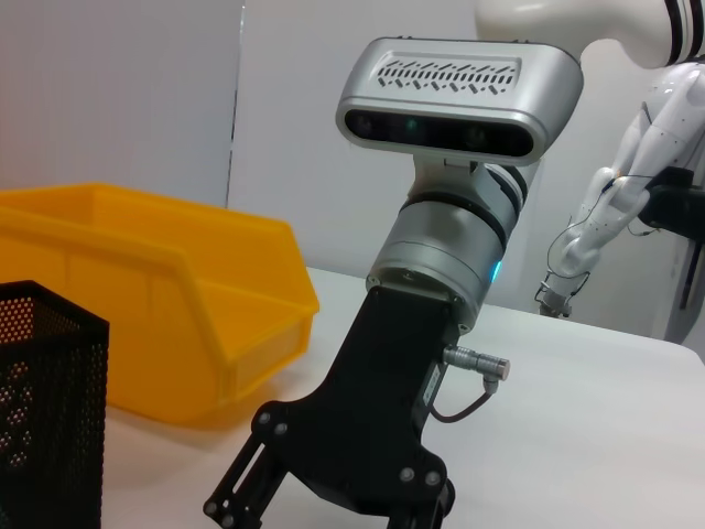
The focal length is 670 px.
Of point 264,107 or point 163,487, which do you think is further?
point 264,107

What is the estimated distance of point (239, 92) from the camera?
868 millimetres

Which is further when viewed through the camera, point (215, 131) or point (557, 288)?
point (557, 288)

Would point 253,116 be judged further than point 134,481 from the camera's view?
Yes

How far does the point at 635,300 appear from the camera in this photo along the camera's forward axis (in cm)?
227.6

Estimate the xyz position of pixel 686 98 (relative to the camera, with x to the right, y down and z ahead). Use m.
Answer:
(0.873, -0.433, 1.735)

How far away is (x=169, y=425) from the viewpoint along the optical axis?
43.1 centimetres

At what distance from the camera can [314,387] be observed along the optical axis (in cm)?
51.8

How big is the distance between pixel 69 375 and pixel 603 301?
2.25 m

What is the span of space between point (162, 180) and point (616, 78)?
77.75 inches

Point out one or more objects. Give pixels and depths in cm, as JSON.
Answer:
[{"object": "yellow bin", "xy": [164, 319], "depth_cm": 40.4}, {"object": "pen holder", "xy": [50, 408], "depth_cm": 28.0}]

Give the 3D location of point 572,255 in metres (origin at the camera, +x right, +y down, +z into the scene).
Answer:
(0.656, -0.036, 1.953)

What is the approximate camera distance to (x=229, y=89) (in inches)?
33.55

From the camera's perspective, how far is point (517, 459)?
453mm

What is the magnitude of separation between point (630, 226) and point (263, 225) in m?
1.98

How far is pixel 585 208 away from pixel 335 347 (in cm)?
163.5

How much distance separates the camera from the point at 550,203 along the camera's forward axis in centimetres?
241.9

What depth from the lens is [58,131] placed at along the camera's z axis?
22.59 inches
